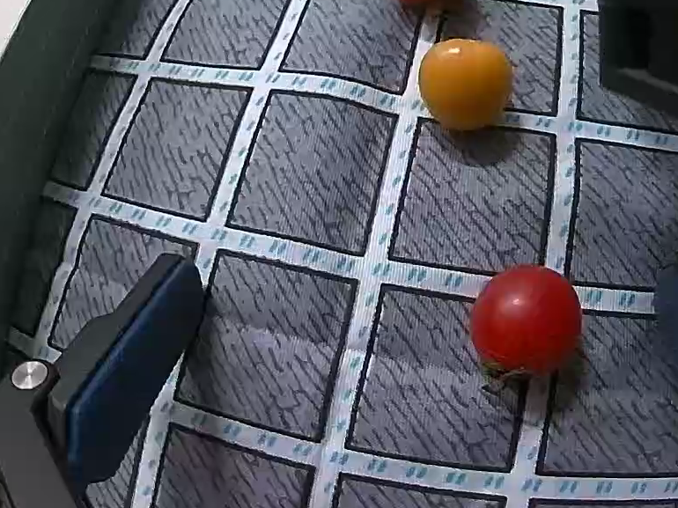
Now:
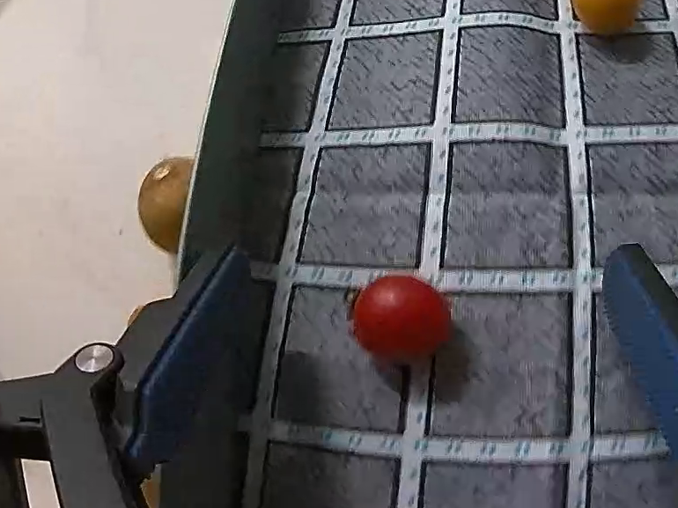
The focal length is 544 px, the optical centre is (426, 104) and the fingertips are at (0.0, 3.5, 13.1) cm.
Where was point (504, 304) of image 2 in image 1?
[235, 459]
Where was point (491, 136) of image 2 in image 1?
[263, 254]
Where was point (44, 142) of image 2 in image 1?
out of view
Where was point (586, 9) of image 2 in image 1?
[432, 92]
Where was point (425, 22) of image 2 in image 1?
[238, 73]
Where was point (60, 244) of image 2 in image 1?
out of view
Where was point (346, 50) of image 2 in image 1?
[147, 93]
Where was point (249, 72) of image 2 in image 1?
[30, 108]
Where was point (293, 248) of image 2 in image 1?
[48, 326]
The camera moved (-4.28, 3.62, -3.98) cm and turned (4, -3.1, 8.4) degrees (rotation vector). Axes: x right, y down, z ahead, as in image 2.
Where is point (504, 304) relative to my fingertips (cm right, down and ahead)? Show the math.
Same point in image 1: (235, 459)
Lens distortion: too large to triangulate
Depth: about 12.7 cm
Right of the camera: about 1.9 cm
Down from the camera: about 4.9 cm
Offset = (right, down, depth) - fingertips = (1.9, 4.9, 12.7) - (0.0, 3.5, 13.1) = (1.9, 1.4, -0.4) cm
Would the fingertips close on that exact spot? maybe
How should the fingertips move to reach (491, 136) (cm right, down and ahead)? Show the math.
Same point in image 1: (263, 254)
Lens distortion: small
Without the rotation = (263, 254) rotated by (-4, 3.1, -8.4) degrees = (318, 314)
Disparity in y = 314 - 136 = 178 px
Pixels from centre = 314 - 104 = 210 px
Depth = (focal length * move down - pixels from centre * move ahead) / disparity = (544 * 3.62 - 210 * (-3.98)) / 178 = (1969.28 - (-835.8)) / 178 = 2805.08 / 178 = 15.8 cm
Right of the camera = (x - centre x) * depth / focal length = (491 - 426) * 15.8 / 544 = 1.9 cm
Down from the camera = (y - centre y) * depth / focal length = (136 - 104) * 15.8 / 544 = 0.9 cm
Offset = (right, down, depth) - fingertips = (1.9, 0.9, 15.8) - (0.0, 3.5, 13.1) = (1.9, -2.6, 2.7) cm
Would the fingertips close on that exact spot? no
